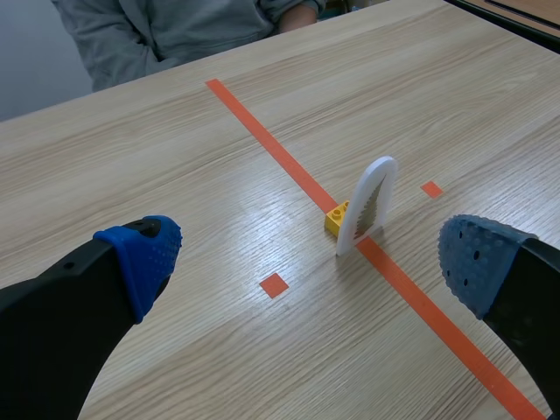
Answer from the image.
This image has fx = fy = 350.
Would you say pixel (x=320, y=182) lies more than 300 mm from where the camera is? Yes
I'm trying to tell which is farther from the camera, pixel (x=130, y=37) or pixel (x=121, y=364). pixel (x=130, y=37)
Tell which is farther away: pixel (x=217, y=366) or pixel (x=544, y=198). pixel (x=544, y=198)
